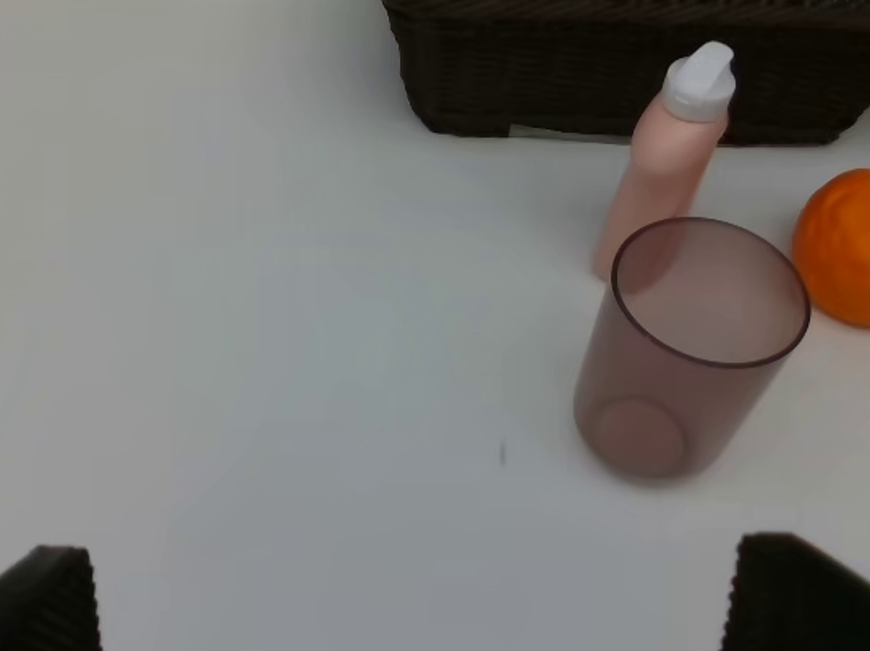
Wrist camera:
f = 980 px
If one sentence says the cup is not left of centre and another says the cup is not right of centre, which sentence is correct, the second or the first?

The first

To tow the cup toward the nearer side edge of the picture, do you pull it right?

Yes

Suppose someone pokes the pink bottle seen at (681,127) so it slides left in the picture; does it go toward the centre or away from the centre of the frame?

Toward the centre

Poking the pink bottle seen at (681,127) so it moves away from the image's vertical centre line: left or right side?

Left

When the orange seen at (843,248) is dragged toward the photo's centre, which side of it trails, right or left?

Right

